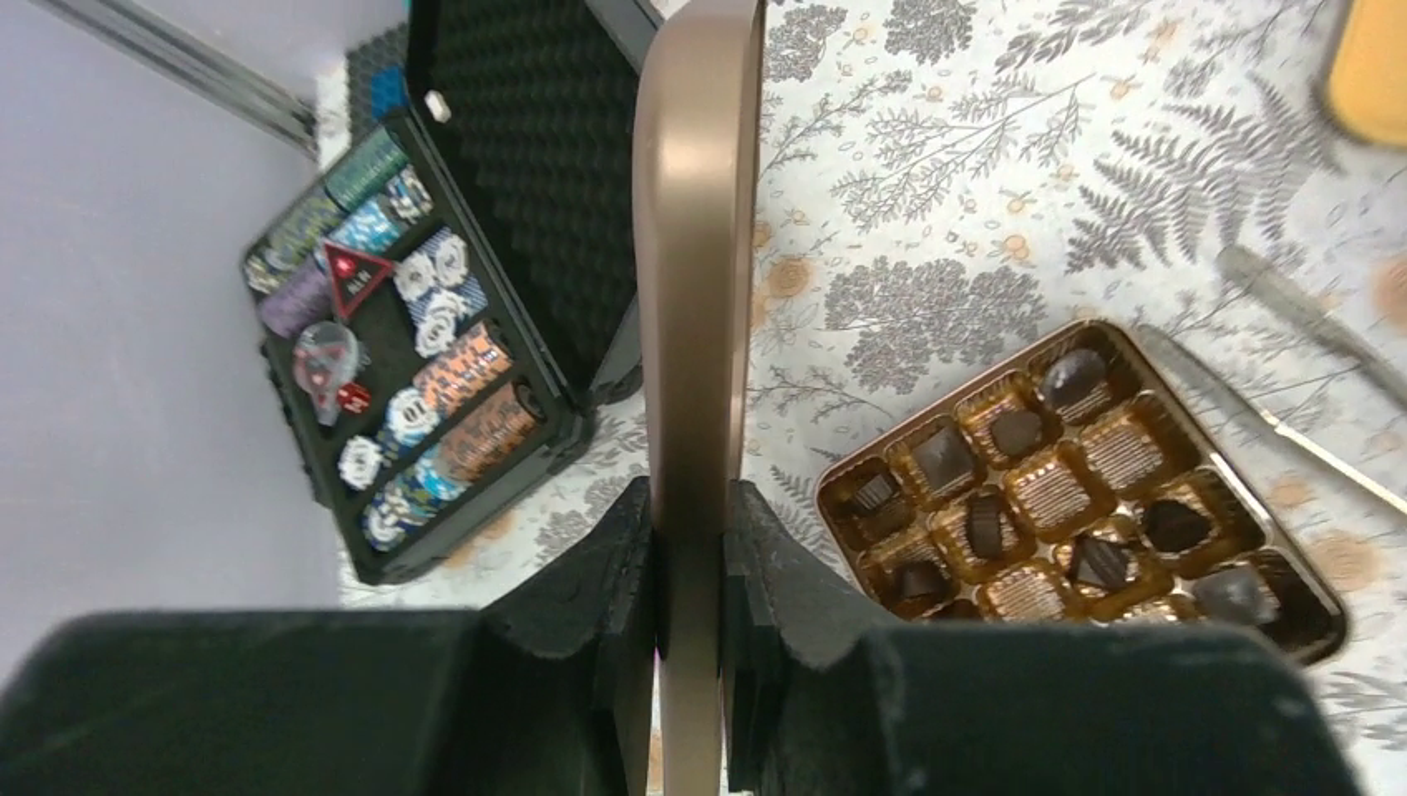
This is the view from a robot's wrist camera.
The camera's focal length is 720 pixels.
If the golden-brown gridded tin at column 1150, row 579 stays put, which way does the lid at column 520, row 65 go to reach it, right or left?
Answer:
right
Does the golden-brown gridded tin at column 1150, row 579 span more than 2 inches in width?
Answer:
no
If the robot picked up the lid and carried it over to the golden-brown gridded tin at column 1150, row 579, would it move up or down in the image?
Answer:
down
